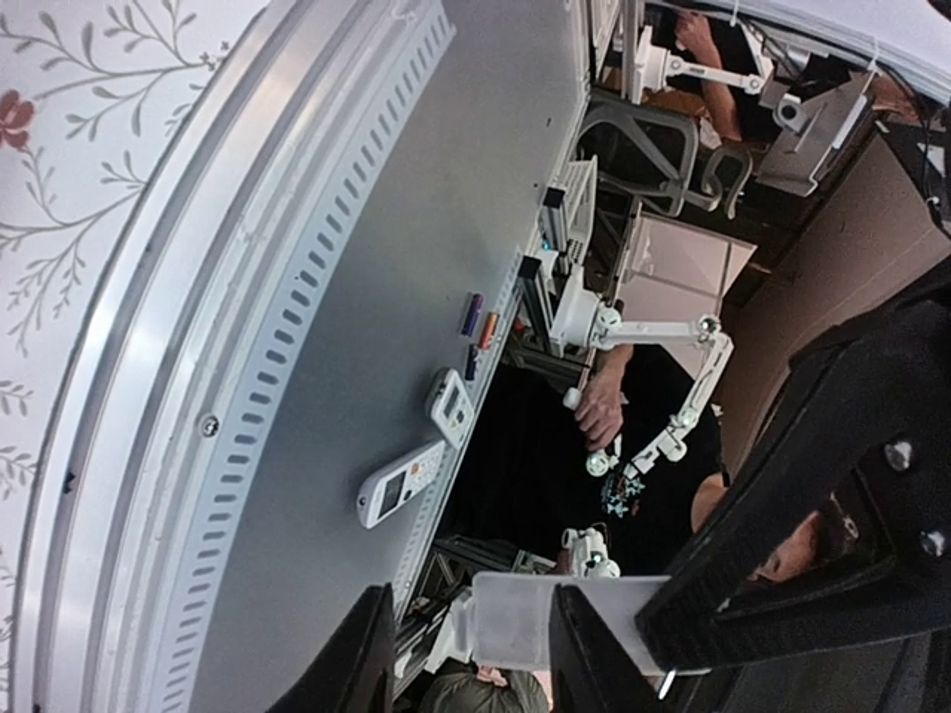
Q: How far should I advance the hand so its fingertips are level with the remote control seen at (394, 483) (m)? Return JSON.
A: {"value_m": 0.253}
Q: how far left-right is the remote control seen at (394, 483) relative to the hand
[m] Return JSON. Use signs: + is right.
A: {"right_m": -0.063}
